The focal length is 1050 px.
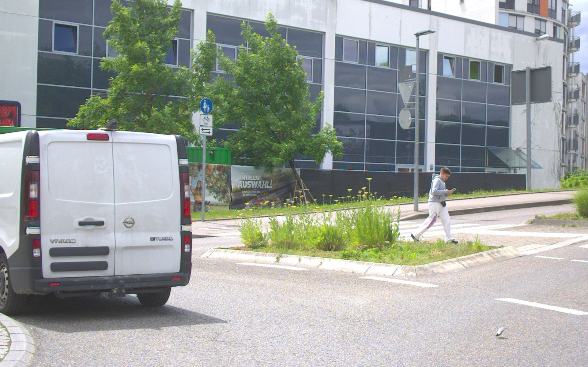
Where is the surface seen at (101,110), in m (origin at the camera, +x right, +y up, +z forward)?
(-6.07, 2.19, 33.47)

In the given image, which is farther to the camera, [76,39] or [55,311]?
[76,39]

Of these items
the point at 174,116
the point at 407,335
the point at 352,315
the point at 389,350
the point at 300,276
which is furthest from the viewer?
the point at 174,116

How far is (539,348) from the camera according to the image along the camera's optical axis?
9.35 m

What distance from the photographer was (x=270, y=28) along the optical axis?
151ft

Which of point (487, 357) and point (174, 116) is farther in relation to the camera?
point (174, 116)

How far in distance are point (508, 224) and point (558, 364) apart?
17.8 m

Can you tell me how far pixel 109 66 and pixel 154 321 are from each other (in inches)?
886

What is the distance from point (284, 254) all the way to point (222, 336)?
7.77 metres

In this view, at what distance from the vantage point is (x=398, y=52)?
5235 cm

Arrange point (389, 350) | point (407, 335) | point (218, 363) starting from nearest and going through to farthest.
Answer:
1. point (218, 363)
2. point (389, 350)
3. point (407, 335)

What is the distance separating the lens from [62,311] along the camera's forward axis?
11405mm

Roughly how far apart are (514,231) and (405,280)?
944cm

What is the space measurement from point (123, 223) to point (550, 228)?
1580cm

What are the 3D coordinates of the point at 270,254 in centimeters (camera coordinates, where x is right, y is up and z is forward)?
(-36, -125, 1762)

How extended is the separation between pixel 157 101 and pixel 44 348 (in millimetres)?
24973

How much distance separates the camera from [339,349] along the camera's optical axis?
9160 mm

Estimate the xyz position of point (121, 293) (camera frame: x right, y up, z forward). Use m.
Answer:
(-1.67, -1.11, 10.31)

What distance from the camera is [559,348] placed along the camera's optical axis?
9.25 m

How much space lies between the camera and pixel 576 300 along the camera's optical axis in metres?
12.9

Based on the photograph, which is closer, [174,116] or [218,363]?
[218,363]

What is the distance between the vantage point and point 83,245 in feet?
33.4

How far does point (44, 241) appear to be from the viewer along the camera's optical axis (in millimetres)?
10048
